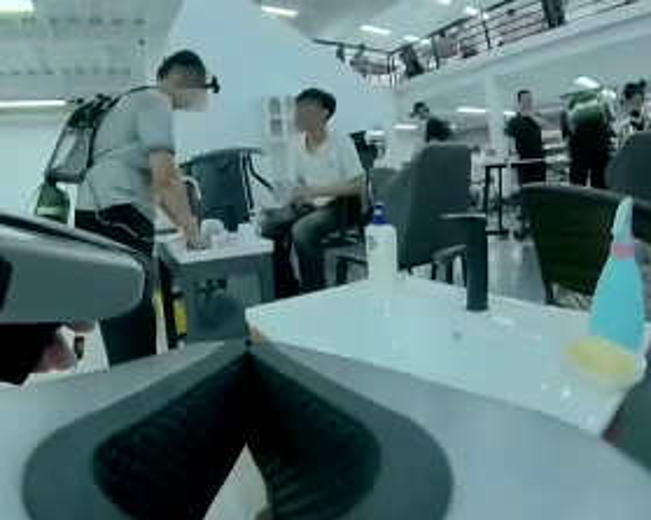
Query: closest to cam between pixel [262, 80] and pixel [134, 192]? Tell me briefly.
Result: It's pixel [134, 192].
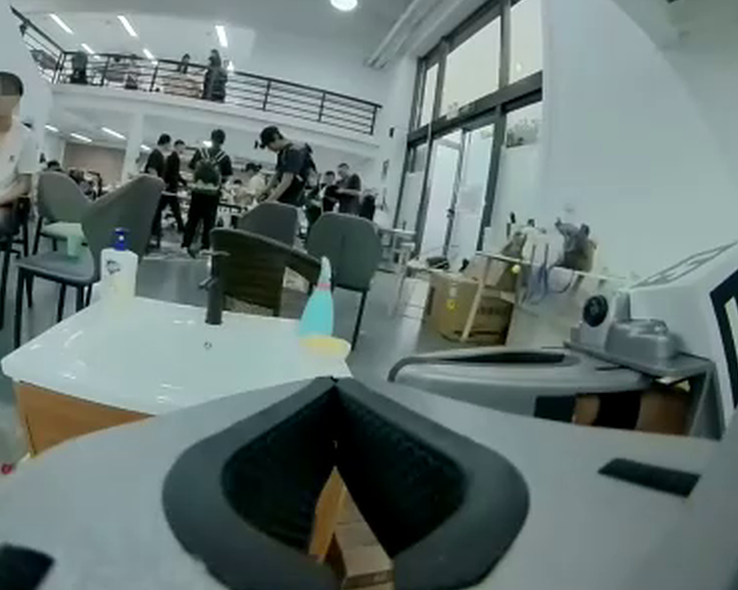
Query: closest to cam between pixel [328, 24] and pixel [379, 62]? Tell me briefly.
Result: It's pixel [328, 24].
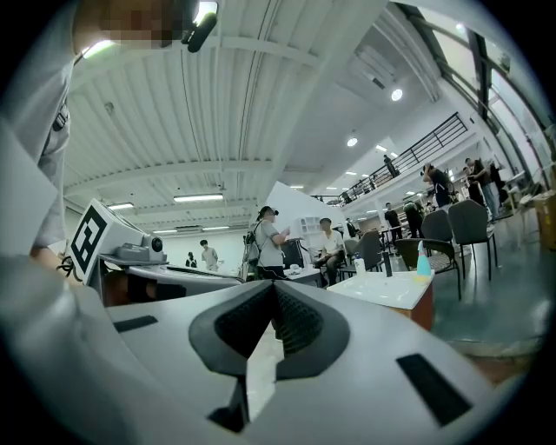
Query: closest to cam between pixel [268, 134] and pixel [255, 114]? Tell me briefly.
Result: It's pixel [255, 114].
